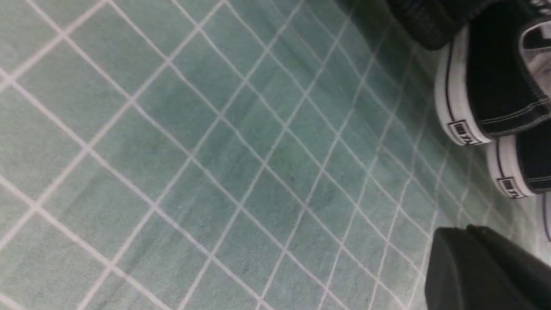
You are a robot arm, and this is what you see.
What's the camera's distance to the spot at pixel 397,90? [cm] No need to be exact.
48 cm.
What is the distance between the camera and the spot at pixel 139,23? [cm] No need to be exact.
28 cm.
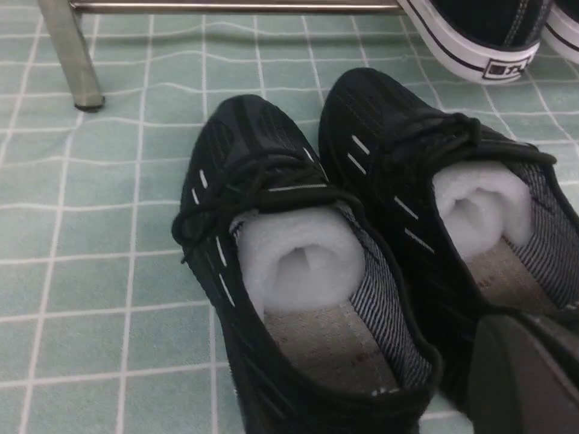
What's the camera's distance to the spot at pixel 76,396? [cm] No need to be exact.
29 cm.
What is the distance between the camera and the spot at pixel 32,88? [cm] No need to be exact.
44 cm.
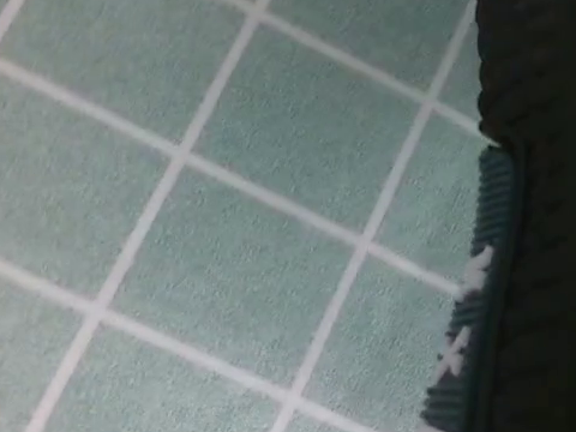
What's the camera's distance to the spot at pixel 258,119? [cm] No need to be exact.
26 cm.
What is the distance between the camera and the spot at pixel 252,91? [cm] No need to be exact.
26 cm.
